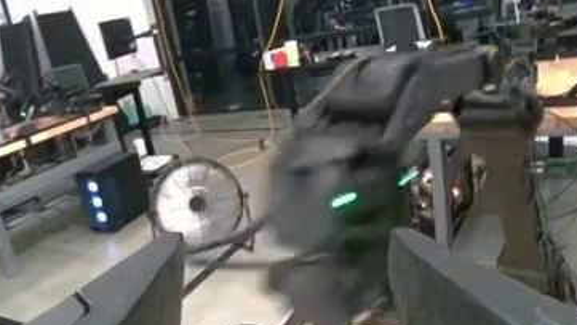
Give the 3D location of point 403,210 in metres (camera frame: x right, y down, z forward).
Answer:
(0.088, 0.037, 0.410)

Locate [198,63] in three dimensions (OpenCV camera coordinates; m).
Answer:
(-1.022, -1.124, 5.821)

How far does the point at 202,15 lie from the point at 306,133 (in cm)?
558.1

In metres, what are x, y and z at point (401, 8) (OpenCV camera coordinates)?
(1.067, -1.458, 5.021)

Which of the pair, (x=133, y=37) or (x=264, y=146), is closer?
(x=133, y=37)

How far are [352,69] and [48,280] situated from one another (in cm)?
322.2

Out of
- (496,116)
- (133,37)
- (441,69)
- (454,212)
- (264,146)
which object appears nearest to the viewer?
(441,69)

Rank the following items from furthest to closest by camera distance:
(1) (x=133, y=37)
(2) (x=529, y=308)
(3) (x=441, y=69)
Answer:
(1) (x=133, y=37) > (3) (x=441, y=69) > (2) (x=529, y=308)

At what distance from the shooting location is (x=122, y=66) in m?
4.665

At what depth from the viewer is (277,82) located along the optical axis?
5541mm

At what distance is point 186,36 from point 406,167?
5697 mm

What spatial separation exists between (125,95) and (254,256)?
2.065 m

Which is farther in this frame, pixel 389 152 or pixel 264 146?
pixel 264 146

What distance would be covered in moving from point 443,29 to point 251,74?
79.12 inches

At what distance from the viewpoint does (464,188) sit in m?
2.882

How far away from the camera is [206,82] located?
5.855 meters

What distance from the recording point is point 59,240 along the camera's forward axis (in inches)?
146.50

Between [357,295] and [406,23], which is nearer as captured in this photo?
[357,295]

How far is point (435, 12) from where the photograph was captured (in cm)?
504.3

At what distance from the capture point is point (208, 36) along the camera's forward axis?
18.747 ft

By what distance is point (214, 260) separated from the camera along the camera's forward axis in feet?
10.323

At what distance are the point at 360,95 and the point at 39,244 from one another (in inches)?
152.51

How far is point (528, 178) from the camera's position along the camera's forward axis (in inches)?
24.32
